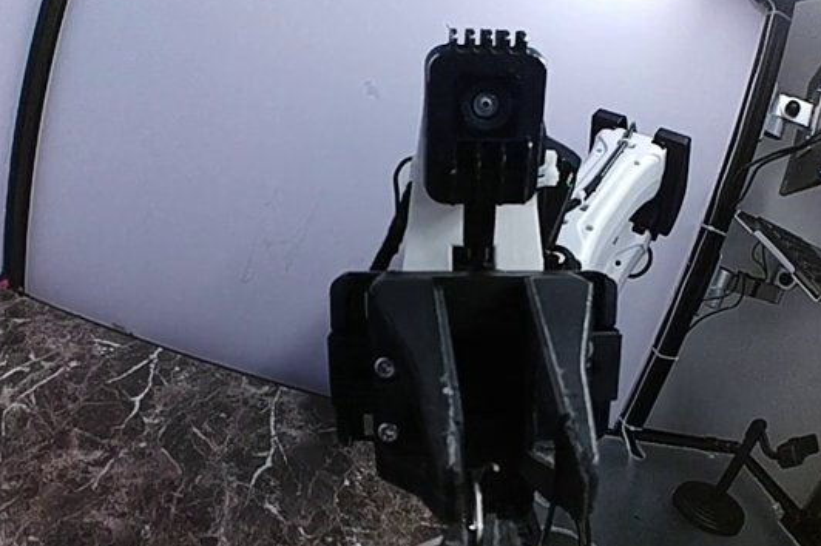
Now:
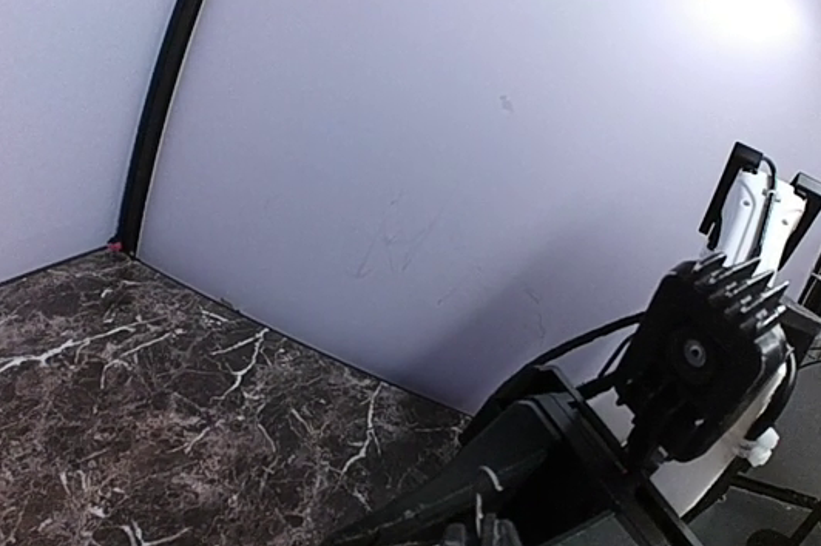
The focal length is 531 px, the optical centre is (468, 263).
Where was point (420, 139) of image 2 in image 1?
[288, 135]
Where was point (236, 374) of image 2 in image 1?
[134, 399]
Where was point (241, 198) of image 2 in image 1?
[119, 217]
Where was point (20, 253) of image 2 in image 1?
out of view
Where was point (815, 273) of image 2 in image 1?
[705, 225]
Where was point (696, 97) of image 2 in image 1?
[566, 63]
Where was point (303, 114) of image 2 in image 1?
[170, 124]
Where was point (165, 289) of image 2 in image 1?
[55, 321]
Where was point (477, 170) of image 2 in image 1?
[348, 160]
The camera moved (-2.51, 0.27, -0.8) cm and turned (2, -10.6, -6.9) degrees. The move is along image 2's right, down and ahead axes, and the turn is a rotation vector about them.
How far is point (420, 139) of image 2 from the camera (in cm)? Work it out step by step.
Same point in image 1: (288, 135)
Lens distortion: too large to triangulate
Estimated depth ≈ 68.2 cm
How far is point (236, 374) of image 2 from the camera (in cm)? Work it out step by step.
Same point in image 1: (134, 399)
Lens distortion: too large to triangulate
Estimated depth ≈ 56.1 cm
